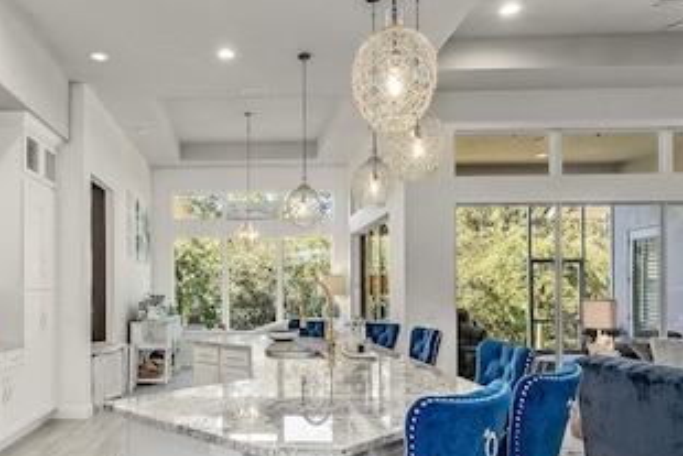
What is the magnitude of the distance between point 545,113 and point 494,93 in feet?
1.96

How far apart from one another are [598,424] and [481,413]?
3537 millimetres

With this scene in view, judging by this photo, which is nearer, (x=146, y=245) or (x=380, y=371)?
(x=380, y=371)

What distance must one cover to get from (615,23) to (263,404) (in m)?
5.89

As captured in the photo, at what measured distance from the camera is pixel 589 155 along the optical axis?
24.9 feet

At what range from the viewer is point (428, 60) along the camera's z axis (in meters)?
2.83

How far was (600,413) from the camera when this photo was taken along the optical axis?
463cm

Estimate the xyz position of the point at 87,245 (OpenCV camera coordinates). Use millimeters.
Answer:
(-2634, 178, 5832)

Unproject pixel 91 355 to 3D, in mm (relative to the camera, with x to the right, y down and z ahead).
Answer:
(-2619, 1333, 5815)

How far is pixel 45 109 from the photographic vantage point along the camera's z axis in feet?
17.2

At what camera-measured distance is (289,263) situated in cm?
1035

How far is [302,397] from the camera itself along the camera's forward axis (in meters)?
2.32

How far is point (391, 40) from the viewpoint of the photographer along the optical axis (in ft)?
9.03

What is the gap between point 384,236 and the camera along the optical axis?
829 cm

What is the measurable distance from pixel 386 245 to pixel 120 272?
3507mm

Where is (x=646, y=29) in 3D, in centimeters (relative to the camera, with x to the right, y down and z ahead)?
(289, -190, 687)

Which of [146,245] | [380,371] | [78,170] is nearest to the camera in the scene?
[380,371]

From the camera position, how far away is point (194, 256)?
10.1 metres

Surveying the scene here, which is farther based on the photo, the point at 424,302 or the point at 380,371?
the point at 424,302

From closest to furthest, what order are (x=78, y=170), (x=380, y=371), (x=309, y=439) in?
(x=309, y=439) < (x=380, y=371) < (x=78, y=170)

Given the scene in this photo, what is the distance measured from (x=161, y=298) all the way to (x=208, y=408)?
7.36m

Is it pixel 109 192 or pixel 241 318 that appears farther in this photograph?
pixel 241 318

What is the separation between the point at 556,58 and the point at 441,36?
161 cm
